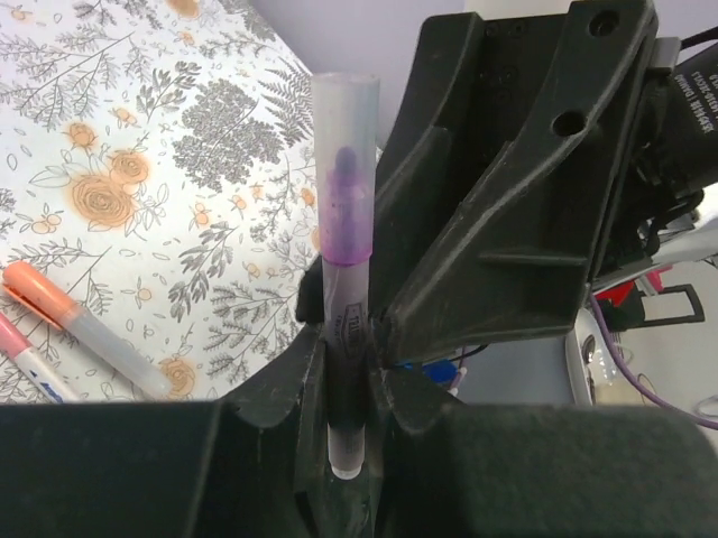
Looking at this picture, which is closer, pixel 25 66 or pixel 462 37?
pixel 462 37

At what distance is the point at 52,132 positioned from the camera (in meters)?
0.315

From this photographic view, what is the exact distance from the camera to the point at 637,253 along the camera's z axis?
0.810 ft

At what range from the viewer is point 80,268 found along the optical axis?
11.48 inches

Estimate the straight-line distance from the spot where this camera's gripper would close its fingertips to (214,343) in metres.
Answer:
0.217

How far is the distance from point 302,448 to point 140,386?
246mm

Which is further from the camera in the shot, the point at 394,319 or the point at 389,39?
the point at 389,39

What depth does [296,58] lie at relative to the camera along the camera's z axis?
585 millimetres

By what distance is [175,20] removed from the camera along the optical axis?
45.2 cm

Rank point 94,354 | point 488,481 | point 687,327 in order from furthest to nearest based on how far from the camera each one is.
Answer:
point 687,327 → point 94,354 → point 488,481

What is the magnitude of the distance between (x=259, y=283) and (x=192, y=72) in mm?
230

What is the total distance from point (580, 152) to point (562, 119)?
0.060ft

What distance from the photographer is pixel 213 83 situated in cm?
45.3

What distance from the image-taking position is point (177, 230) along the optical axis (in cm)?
35.5

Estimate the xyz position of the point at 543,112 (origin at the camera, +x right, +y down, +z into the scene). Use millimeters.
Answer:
(55, -46, 124)

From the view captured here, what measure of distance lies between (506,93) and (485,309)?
8.2 centimetres

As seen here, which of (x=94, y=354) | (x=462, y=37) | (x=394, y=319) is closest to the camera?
(x=394, y=319)

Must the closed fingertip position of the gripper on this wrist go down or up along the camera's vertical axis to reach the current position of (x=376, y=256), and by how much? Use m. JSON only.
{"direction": "up", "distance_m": 0.023}

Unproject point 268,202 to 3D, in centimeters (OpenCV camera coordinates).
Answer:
(-8.1, -7.1, 43.9)

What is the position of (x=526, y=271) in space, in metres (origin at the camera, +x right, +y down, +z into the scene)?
(0.056, 0.000, 0.138)

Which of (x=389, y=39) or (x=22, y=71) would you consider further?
(x=389, y=39)

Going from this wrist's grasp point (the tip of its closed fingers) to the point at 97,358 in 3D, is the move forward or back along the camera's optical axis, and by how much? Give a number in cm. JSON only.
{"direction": "forward", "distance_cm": 12.8}

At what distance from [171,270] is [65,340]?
8.9 cm

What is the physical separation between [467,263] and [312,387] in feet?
0.161

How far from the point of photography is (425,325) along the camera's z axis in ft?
0.334

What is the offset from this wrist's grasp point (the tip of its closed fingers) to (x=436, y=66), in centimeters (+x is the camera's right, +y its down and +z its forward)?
(3.1, -9.0, 0.2)

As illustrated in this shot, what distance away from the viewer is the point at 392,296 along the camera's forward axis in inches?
5.51
